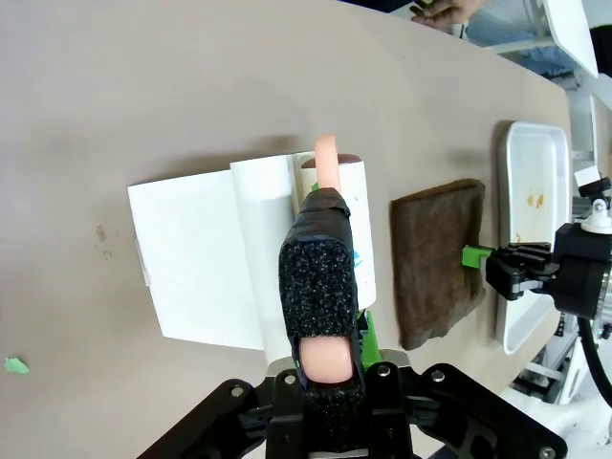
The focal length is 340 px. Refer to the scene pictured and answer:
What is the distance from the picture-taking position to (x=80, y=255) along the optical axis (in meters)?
0.182

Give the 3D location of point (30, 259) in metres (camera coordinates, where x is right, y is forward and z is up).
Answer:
(-0.174, 0.163, -0.008)

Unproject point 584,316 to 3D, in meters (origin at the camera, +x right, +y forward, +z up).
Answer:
(0.251, 0.246, -0.064)

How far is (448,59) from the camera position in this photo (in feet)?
1.127

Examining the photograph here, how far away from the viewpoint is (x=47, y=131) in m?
0.157

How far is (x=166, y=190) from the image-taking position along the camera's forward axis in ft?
0.598

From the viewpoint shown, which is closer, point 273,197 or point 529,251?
point 273,197

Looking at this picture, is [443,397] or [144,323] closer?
[443,397]

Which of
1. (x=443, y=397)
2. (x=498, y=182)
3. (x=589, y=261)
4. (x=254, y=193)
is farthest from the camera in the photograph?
(x=498, y=182)

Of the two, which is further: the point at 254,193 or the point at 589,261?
the point at 589,261

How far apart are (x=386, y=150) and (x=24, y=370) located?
0.346 m

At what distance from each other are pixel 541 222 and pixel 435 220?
0.382 meters

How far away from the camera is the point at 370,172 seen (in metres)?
0.300

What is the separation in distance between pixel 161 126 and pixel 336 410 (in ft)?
0.636

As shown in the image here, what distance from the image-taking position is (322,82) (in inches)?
10.19

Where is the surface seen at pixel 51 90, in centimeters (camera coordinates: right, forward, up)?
(-16.0, 15.3, 9.6)

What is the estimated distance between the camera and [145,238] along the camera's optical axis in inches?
7.80

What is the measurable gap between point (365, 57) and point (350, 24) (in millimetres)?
34

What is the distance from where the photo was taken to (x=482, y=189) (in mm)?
389

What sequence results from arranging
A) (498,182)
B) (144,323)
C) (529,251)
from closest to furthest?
(144,323) → (529,251) → (498,182)

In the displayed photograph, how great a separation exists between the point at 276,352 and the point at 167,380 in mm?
113

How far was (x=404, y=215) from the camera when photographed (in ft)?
1.043

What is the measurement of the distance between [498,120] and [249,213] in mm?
433
